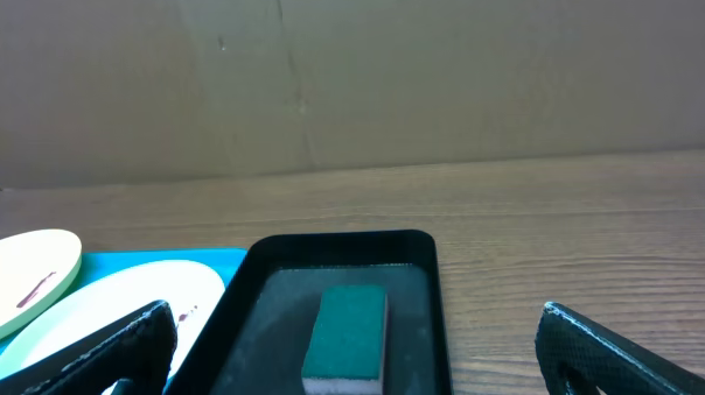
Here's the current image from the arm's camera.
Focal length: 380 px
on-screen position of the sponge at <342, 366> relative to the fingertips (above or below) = Below.
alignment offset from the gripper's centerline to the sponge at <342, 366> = Left by 8 millimeters, then down by 152 millimeters.
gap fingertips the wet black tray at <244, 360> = 261 millimeters.
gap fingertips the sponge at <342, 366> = 190 millimeters.
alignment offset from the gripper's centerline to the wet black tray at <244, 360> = Left by 92 millimeters, then down by 192 millimeters.
